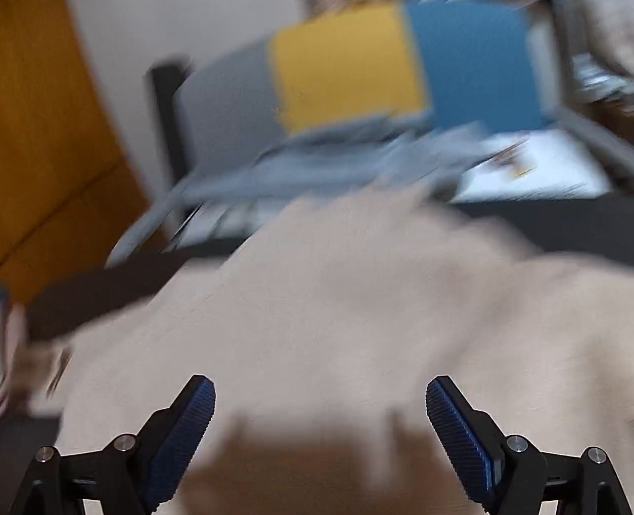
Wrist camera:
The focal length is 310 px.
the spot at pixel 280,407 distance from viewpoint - 7 in
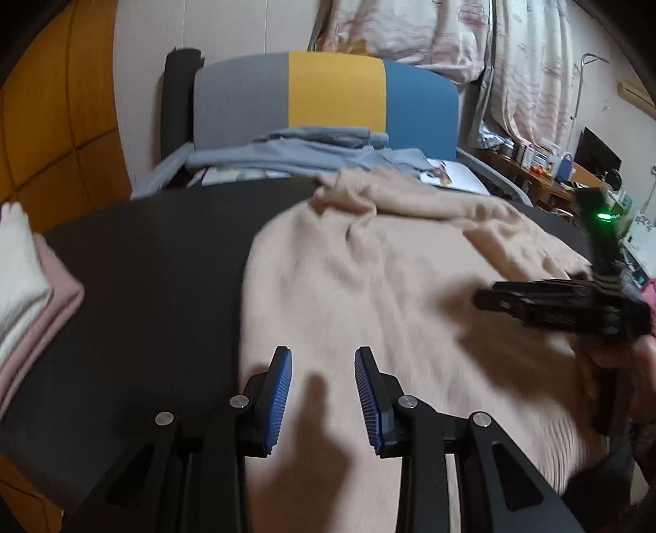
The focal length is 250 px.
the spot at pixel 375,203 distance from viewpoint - 11 in
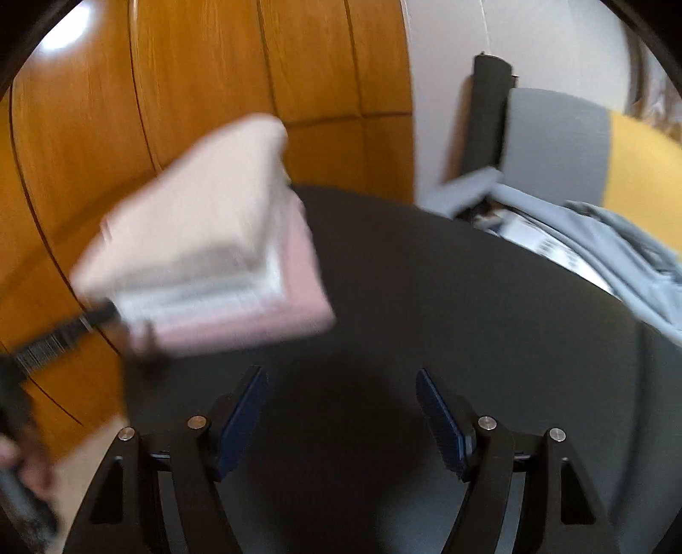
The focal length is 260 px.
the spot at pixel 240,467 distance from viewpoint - 5 in
